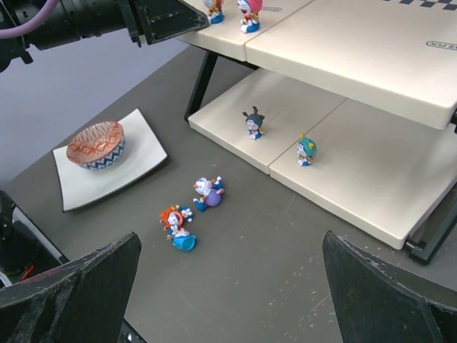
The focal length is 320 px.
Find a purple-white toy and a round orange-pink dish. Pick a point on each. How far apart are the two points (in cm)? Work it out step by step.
Purple-white toy: at (209, 192), depth ≈ 51.2 cm
Round orange-pink dish: at (96, 144), depth ≈ 64.9 cm
Offset in the image plane ≈ 26.4 cm
Depth offset = 64.9 - 51.2 = 13.7 cm
Distance = √(offset in the image plane² + depth offset²) = √(26.4² + 13.7²) = 29.7 cm
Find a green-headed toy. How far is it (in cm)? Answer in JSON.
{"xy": [306, 150], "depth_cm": 47.6}
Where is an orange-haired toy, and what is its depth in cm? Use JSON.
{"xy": [175, 226], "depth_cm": 49.6}
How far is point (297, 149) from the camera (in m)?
0.530
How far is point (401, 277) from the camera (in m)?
0.092
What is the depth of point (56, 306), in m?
0.080
